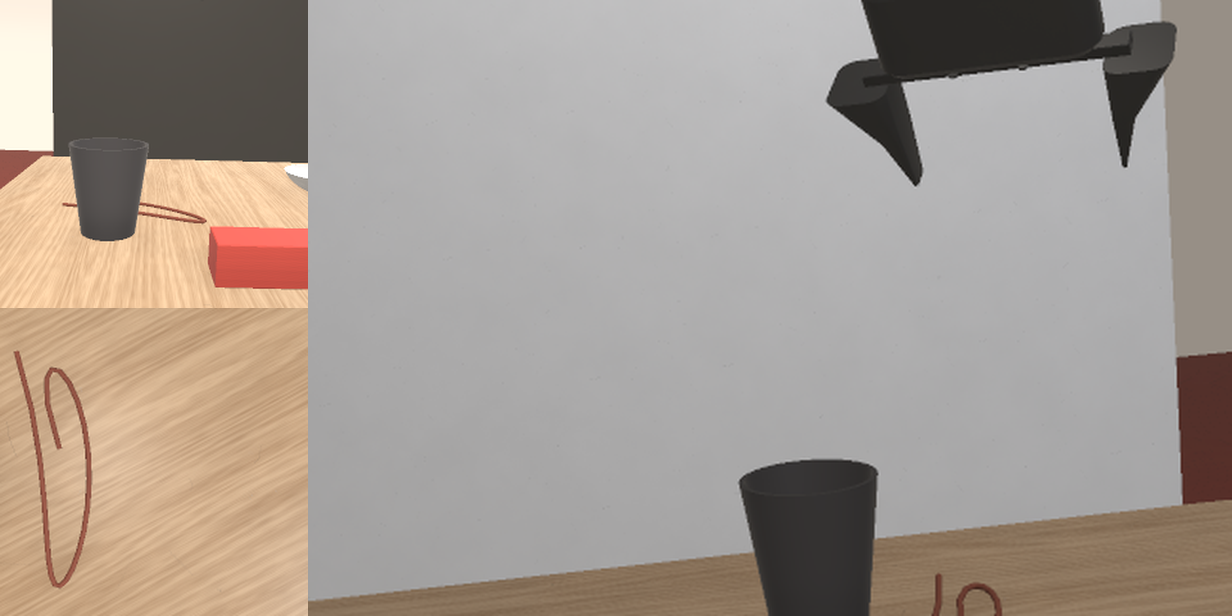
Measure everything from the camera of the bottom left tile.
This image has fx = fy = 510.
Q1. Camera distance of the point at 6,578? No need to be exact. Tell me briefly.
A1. It's about 15 inches away.

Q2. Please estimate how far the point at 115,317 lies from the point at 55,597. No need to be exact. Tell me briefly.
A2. Around 8 inches, point to point.

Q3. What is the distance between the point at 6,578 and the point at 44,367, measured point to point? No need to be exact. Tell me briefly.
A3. The distance is about 6 inches.

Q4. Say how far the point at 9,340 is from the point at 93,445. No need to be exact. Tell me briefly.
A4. About 4 inches apart.

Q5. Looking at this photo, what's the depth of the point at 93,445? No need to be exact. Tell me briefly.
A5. That's 15 inches.

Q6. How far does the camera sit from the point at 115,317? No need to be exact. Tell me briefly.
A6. About 15 inches.

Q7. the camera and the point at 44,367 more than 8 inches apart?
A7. Yes

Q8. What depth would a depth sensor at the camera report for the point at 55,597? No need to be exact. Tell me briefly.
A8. It's about 15 inches away.

